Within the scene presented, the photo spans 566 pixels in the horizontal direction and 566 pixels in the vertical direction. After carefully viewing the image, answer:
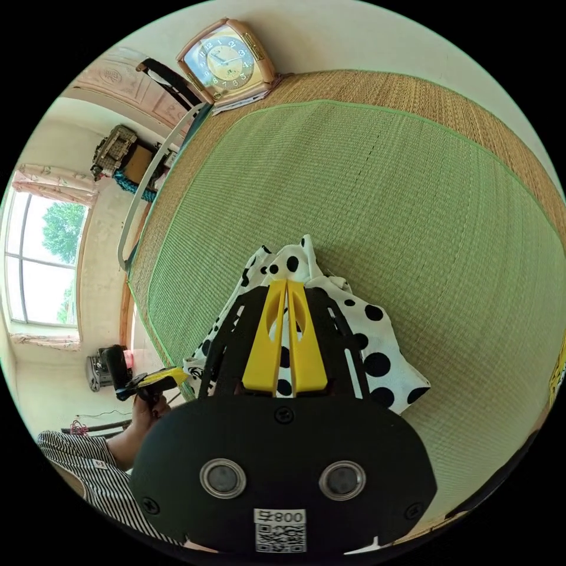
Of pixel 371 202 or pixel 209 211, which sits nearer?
pixel 371 202

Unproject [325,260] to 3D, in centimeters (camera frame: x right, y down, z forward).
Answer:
(4.8, -3.3, 19.5)

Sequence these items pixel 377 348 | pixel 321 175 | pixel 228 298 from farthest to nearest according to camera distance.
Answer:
pixel 228 298 > pixel 321 175 > pixel 377 348

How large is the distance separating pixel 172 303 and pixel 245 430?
0.40 metres

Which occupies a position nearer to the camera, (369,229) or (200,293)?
(369,229)

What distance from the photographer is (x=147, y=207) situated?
1.74 m

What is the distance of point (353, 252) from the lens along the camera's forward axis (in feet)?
0.59

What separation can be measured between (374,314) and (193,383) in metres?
0.34

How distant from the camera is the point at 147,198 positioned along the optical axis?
4.459ft

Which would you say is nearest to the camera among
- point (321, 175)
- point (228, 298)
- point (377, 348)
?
point (377, 348)

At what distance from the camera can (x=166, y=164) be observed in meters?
1.16

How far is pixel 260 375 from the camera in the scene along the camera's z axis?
0.06 metres

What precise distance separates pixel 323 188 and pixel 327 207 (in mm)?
32

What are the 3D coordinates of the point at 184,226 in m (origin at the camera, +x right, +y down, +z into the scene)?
(-0.252, -0.152, 0.353)

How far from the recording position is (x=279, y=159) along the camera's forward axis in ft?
0.78

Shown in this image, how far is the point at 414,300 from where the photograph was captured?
0.473 feet

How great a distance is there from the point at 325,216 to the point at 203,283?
0.25 metres

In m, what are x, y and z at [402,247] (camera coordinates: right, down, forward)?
(0.129, -0.043, 0.153)

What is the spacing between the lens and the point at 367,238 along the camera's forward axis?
172 mm

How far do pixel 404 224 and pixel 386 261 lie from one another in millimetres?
51

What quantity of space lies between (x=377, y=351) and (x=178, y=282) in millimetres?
402

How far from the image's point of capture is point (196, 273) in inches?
12.12
